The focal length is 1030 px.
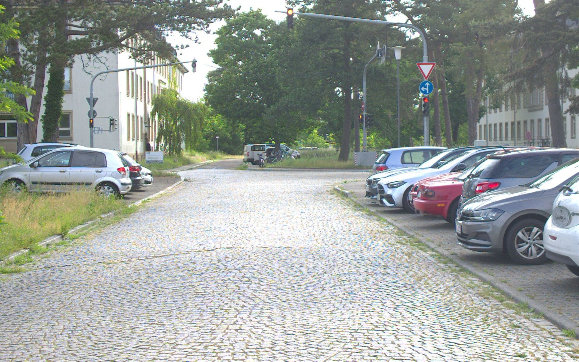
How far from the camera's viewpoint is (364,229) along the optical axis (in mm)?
19038

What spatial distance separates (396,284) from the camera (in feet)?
37.5

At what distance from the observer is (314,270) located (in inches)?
503

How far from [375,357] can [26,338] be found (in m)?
2.91

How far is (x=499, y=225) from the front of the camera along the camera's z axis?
13283 mm

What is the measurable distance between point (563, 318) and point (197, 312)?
10.9ft

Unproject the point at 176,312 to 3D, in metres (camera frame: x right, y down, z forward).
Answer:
(-1.01, 1.22, 9.38)

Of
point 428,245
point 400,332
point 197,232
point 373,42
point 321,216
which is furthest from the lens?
point 373,42

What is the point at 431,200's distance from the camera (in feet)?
63.1

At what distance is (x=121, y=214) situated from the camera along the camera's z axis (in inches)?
931

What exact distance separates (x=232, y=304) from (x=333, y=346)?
7.58 ft

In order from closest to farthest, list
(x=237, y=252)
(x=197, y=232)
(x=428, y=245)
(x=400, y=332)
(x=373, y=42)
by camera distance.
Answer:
1. (x=400, y=332)
2. (x=237, y=252)
3. (x=428, y=245)
4. (x=197, y=232)
5. (x=373, y=42)

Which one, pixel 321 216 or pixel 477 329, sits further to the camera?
pixel 321 216

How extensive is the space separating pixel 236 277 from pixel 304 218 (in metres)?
9.75

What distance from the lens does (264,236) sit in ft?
56.3

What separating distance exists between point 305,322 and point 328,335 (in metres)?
0.60

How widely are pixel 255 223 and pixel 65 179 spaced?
950cm

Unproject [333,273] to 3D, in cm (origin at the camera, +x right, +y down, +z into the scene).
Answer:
(55, 114, 1230)

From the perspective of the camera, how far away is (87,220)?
2015cm

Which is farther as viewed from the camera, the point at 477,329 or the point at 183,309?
the point at 183,309

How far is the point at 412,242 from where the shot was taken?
678 inches

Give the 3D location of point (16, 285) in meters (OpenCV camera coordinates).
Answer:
(-3.08, 1.22, 11.72)

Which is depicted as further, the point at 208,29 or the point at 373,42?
the point at 373,42
